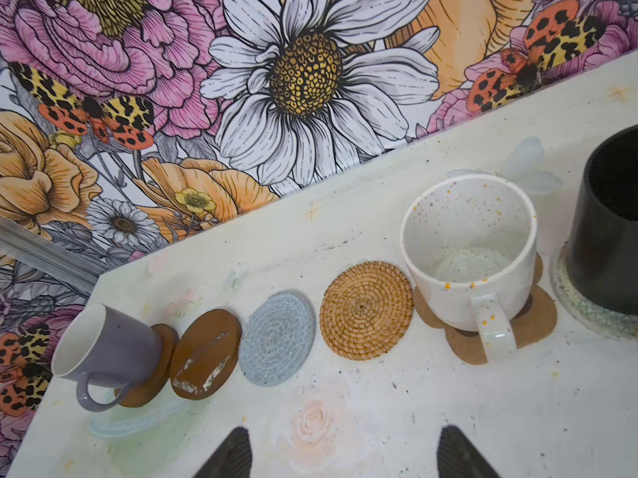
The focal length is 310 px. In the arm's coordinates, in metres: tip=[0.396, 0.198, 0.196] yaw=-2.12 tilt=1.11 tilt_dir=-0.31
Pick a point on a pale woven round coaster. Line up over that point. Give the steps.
Pale woven round coaster: at (579, 309)
Going straight down, the gripper lands at: (447, 469)
Gap right in the image ≈ 0.121 m
Gap up in the image ≈ 0.099 m
Image right, in the arm's axes = (cos(yaw), sin(yaw)) = (cos(-2.12), sin(-2.12)) = (-0.522, -0.853)
Image up, in the arm's axes = (-sin(yaw), cos(yaw)) = (0.853, -0.522)
Move = gap right × image right + gap up × image up = 0.121 × (-0.522, -0.853) + 0.099 × (0.853, -0.522) = (0.021, -0.155) m
Goal = tip + move = (0.396, 0.198) + (0.021, -0.155) = (0.417, 0.043) m
Distance to move = √(0.021² + (-0.155)²) = 0.156 m
Lined up already (within 0.02 m)? 0.156 ≥ 0.02, so no
